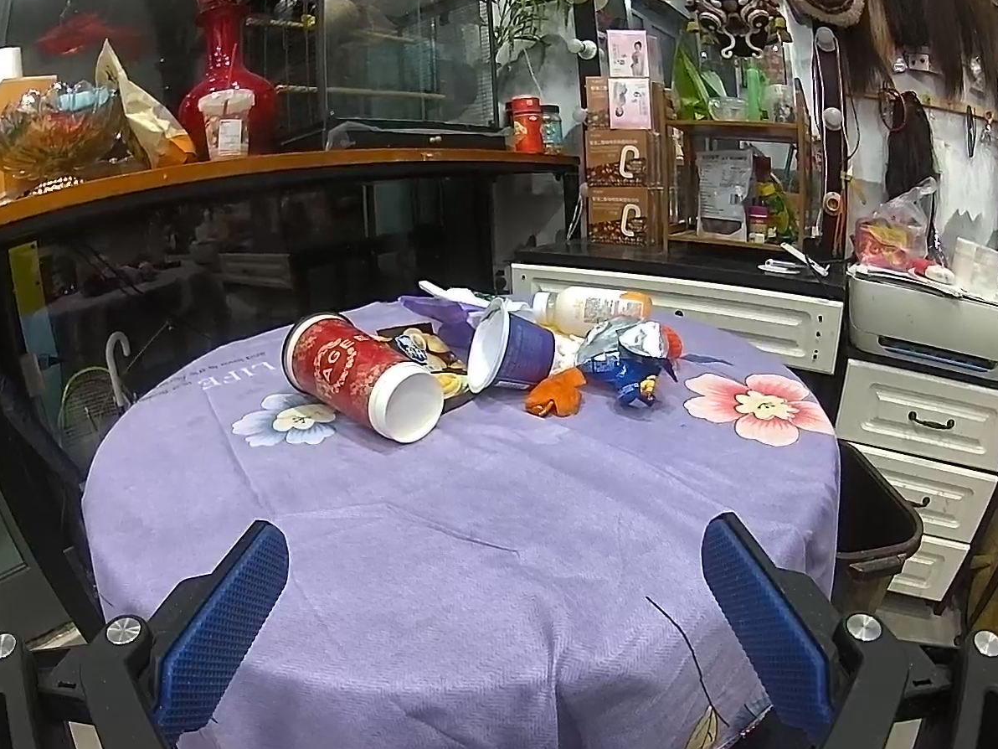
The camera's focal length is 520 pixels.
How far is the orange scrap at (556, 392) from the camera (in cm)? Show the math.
Physical span ≈ 4.9 cm
Endpoints: (528, 393), (582, 392)
Span in pixels = √((582 - 528)² + (393 - 392)²) = 54 px
Distance = focal length · physical span / span in pixels = 520 · 4.9 / 54 = 47.2 cm
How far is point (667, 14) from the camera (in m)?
1.114
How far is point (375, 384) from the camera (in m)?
0.387
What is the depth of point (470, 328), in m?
0.554
